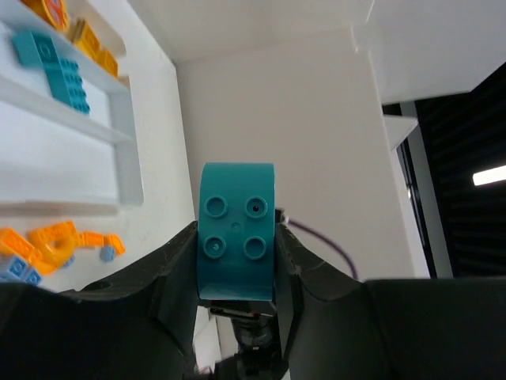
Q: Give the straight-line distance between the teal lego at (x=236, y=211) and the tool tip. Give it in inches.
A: 0.9 inches.
